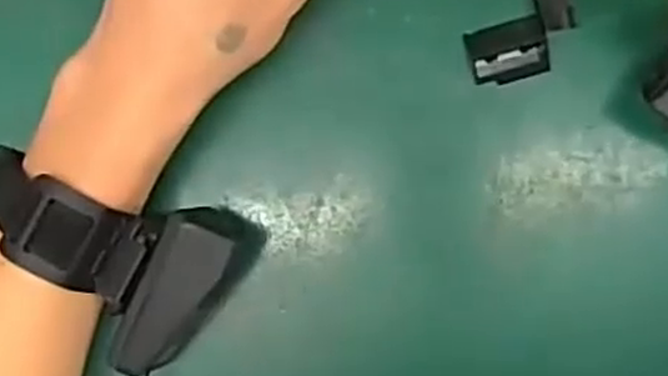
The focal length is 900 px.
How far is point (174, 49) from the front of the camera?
335 mm

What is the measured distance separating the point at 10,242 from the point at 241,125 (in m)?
0.101

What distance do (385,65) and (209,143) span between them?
3.20 inches

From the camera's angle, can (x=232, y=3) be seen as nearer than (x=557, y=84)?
Yes

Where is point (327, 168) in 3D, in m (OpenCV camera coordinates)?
(-0.003, -0.009, 0.388)

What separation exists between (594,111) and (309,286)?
0.477 ft

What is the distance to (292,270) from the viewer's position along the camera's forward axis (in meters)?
0.391

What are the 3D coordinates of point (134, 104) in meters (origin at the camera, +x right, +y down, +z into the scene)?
(-0.075, -0.031, 0.338)

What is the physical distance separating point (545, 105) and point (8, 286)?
23.0 cm

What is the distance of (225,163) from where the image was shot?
377mm

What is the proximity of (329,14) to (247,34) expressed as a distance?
4.6cm

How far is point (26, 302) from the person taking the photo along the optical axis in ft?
1.128

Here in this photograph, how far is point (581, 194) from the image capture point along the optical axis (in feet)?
1.254

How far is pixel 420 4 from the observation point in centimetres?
38.0

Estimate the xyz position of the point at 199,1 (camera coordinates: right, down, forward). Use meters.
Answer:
(-0.050, -0.068, 0.331)

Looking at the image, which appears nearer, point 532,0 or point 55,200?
point 55,200

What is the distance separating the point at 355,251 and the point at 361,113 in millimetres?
60

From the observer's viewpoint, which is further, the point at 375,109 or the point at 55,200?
the point at 375,109

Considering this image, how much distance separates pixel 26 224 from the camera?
341 millimetres

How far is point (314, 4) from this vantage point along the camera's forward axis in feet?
1.228

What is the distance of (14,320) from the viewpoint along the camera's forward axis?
0.343 metres
